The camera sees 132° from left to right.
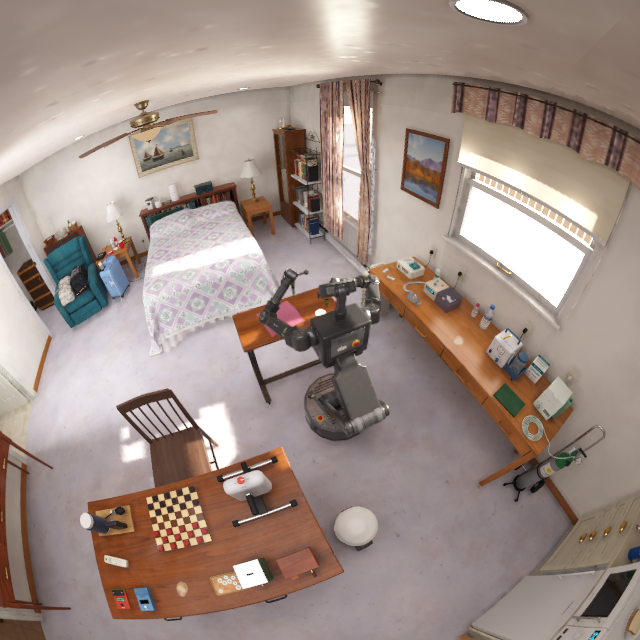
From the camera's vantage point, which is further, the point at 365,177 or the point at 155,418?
the point at 365,177

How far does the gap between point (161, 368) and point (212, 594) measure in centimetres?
226.4

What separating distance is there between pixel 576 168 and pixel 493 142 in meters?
0.583

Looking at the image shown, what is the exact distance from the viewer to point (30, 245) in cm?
255.1

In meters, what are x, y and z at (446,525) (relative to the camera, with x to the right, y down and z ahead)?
(0.908, 1.474, 1.472)

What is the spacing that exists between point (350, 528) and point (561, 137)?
2.400m

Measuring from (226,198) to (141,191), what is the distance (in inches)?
57.81

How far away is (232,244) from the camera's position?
9.926 feet

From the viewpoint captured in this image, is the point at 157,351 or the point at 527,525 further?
the point at 157,351

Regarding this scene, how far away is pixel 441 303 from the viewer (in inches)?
75.70

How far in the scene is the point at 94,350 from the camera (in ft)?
8.851

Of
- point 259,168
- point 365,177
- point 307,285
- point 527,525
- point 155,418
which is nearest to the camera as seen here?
point 527,525

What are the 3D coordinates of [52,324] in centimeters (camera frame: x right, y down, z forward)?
(-438.0, 7.4, 306.5)

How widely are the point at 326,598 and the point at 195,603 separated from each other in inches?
37.29

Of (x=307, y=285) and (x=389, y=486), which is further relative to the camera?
(x=307, y=285)

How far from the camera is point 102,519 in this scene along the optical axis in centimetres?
84.0

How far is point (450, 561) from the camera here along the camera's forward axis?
4.155 feet

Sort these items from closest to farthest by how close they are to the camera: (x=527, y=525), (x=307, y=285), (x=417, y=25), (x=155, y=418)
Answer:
1. (x=417, y=25)
2. (x=527, y=525)
3. (x=155, y=418)
4. (x=307, y=285)

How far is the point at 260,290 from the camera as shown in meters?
2.928

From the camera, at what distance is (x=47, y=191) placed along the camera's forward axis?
2.566 m

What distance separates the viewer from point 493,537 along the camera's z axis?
132.5 centimetres

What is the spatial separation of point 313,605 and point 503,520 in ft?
4.928

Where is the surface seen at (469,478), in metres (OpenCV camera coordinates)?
(1.162, 1.232, 1.705)
